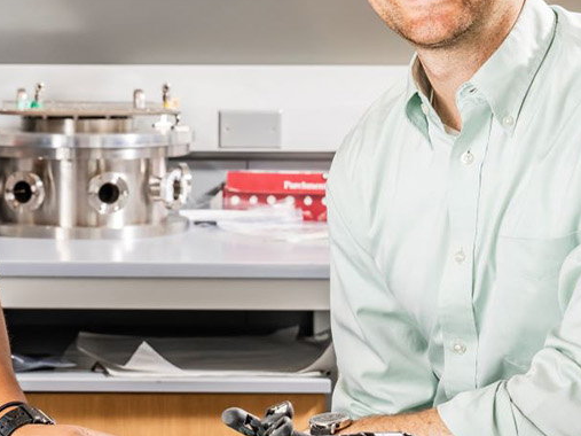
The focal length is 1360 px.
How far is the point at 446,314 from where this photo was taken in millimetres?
1456

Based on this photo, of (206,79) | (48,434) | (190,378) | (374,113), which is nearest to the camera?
(48,434)

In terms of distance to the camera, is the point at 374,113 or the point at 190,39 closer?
the point at 374,113

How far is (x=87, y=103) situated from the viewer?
9.06 ft

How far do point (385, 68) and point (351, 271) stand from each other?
1580 millimetres

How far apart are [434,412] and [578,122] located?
0.32 m

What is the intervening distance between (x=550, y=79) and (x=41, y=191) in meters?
1.29

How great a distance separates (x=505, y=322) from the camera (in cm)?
141

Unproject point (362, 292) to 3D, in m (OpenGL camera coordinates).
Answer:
(0.08, -0.08, -1.54)

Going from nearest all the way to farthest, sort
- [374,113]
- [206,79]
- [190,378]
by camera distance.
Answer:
[374,113] → [190,378] → [206,79]

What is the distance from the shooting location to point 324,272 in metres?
2.31

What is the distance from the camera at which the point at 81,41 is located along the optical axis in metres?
3.03

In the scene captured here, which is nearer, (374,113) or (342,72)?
(374,113)

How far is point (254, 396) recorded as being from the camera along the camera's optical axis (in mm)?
2275

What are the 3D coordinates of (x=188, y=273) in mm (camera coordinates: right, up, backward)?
(-172, -94, -2292)

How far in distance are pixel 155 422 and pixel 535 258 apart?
1.03 m

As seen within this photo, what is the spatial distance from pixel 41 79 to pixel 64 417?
0.99 m

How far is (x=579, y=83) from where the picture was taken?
1413 mm

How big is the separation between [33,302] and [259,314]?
2.58 ft

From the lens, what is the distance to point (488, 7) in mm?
1457

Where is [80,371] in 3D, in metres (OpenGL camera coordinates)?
(-0.35, -0.26, -2.28)

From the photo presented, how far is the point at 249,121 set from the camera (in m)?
3.04

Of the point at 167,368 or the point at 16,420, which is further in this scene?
the point at 167,368
